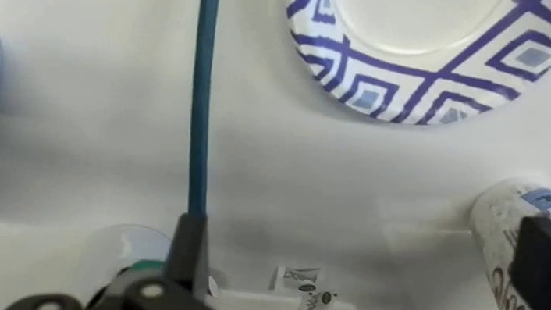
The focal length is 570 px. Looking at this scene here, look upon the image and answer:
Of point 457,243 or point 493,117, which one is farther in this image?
point 457,243

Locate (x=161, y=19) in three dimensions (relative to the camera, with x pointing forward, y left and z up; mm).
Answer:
(311, 62, 74)

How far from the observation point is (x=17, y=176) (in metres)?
0.36

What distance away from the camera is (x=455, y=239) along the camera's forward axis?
416mm

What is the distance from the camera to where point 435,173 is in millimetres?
383

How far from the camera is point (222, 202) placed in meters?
0.38

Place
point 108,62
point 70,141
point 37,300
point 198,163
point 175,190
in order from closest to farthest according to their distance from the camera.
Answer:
point 37,300
point 198,163
point 108,62
point 70,141
point 175,190

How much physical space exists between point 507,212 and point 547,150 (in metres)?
0.05

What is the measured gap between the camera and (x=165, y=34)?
1.037 ft

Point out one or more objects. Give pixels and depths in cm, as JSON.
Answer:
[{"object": "patterned bowl", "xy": [450, 80], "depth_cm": 32.4}]

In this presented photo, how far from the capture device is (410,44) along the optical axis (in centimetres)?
32.7

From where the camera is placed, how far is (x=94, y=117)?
34.1 cm

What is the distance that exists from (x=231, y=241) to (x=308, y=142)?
0.314ft

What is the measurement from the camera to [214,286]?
1.395 feet

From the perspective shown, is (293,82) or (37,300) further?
(293,82)

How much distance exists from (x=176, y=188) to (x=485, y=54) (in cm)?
20.3

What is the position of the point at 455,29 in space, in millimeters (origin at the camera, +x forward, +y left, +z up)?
(325, -99, 70)

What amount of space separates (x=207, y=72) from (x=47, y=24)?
10.6 centimetres
